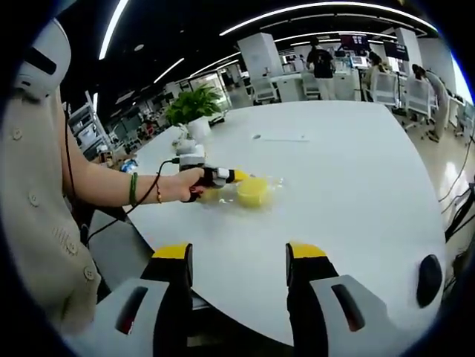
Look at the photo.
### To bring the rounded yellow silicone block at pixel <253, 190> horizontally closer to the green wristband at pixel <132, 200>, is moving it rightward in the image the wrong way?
Yes

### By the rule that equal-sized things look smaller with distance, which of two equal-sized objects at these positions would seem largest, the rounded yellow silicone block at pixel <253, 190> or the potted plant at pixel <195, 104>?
The rounded yellow silicone block

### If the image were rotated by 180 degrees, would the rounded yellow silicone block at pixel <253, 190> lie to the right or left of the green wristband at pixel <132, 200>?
Left

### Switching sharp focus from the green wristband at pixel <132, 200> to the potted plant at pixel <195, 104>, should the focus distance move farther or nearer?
Farther

